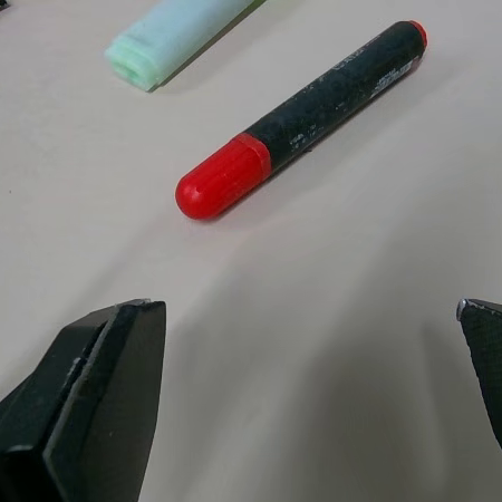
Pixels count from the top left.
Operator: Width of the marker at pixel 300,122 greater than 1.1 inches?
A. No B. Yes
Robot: A
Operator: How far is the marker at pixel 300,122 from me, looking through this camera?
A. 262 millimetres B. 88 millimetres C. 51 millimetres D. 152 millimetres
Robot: D
